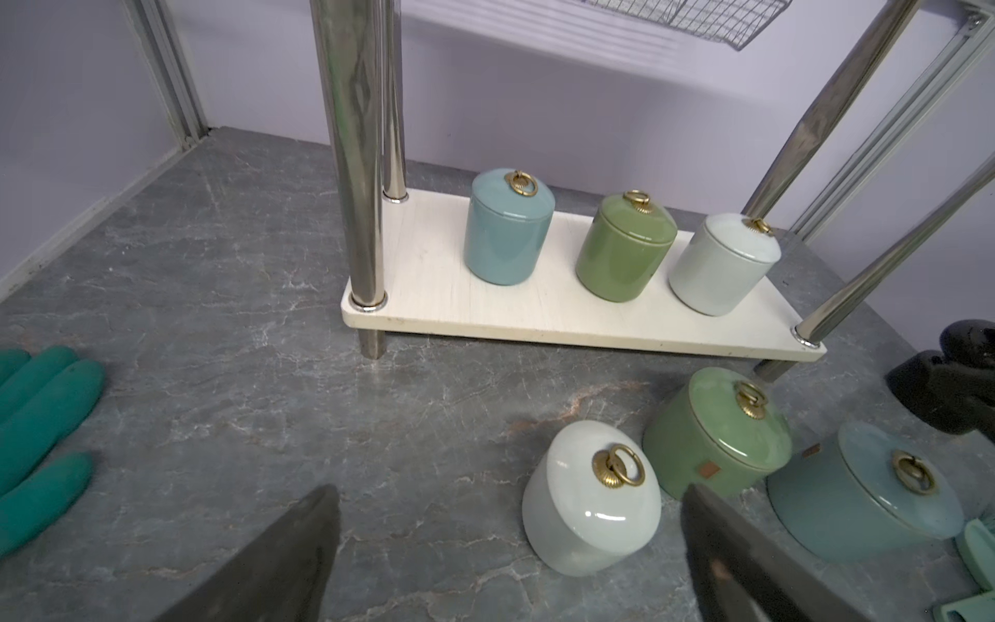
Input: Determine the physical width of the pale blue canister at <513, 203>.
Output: My estimate is 71 mm.
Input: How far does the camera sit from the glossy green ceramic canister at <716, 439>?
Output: Around 250 mm.
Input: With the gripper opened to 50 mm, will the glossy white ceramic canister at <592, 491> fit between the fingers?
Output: no
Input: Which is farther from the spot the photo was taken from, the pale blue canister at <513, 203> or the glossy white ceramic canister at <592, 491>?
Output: I think the pale blue canister.
